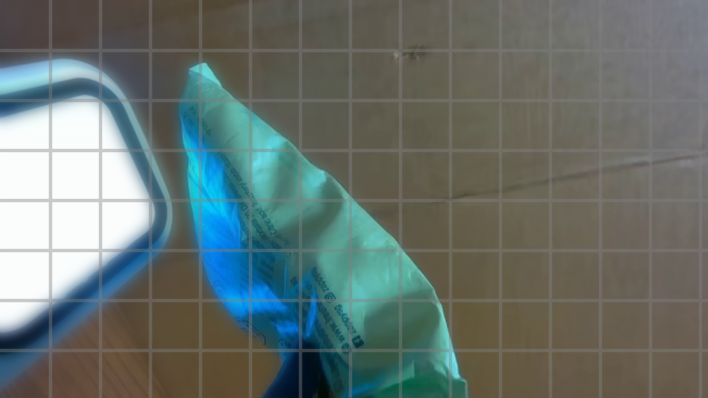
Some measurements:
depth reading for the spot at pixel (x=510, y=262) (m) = 0.273
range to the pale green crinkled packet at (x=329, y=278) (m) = 0.075
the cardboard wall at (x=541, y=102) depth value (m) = 0.233
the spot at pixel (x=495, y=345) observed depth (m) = 0.299
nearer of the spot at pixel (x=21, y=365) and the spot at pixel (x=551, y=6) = spot at pixel (x=21, y=365)
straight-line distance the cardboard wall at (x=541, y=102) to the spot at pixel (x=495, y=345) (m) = 0.186
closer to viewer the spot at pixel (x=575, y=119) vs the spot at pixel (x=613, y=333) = spot at pixel (x=575, y=119)
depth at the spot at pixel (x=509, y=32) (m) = 0.219
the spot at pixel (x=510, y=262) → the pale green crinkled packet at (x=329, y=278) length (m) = 0.231
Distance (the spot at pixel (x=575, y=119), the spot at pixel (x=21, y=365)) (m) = 0.289
